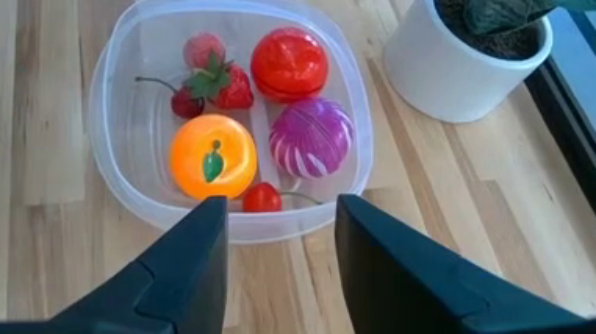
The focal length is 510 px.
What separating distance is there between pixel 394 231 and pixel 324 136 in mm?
229

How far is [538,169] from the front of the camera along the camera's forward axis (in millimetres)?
417

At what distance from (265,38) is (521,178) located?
0.731 feet

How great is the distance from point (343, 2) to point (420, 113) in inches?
4.72

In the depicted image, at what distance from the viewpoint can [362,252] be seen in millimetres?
91

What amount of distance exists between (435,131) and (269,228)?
17.6cm

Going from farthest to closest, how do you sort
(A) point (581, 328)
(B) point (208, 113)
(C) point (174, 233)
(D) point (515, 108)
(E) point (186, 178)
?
1. (D) point (515, 108)
2. (B) point (208, 113)
3. (E) point (186, 178)
4. (C) point (174, 233)
5. (A) point (581, 328)

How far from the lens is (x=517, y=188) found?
1.323 feet

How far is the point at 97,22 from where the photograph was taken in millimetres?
362

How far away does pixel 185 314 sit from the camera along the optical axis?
63 mm

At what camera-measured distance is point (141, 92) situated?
349 mm

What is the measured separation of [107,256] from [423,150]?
9.38 inches

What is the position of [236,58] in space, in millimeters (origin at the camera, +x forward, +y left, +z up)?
(372, 46, 81)

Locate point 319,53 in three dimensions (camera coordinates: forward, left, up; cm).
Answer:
(34.2, -1.4, 7.6)

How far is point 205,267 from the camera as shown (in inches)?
2.94

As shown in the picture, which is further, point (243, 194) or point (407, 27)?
point (407, 27)

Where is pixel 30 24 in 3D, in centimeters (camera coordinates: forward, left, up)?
(34.5, 19.5, 10.4)

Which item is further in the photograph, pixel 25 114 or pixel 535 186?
pixel 535 186

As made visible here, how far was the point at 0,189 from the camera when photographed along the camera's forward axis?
0.291 meters

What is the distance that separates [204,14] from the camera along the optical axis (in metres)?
0.345

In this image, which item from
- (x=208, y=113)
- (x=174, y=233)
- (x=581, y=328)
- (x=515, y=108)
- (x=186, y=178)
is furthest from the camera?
(x=515, y=108)

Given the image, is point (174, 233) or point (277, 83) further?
point (277, 83)

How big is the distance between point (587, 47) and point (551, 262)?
2115mm
